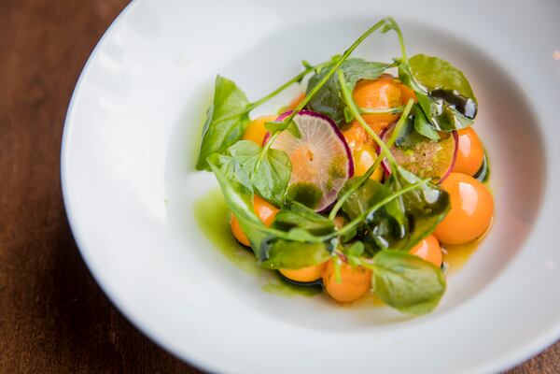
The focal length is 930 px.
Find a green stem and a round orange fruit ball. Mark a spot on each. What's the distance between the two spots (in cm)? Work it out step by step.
Green stem: at (374, 165), depth ~ 34.7 cm
Round orange fruit ball: at (465, 210), depth ~ 35.1 cm
Gap across the image ~ 3.9 cm
Depth gap = 35.1 - 34.7 = 0.4 cm
Total distance = sqrt(gap across the image**2 + depth gap**2) = sqrt(3.9**2 + 0.4**2) = 3.9 cm
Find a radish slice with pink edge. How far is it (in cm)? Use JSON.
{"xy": [315, 159], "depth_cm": 36.2}
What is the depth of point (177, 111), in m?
0.378
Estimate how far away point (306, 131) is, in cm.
36.7
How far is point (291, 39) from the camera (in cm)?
40.0
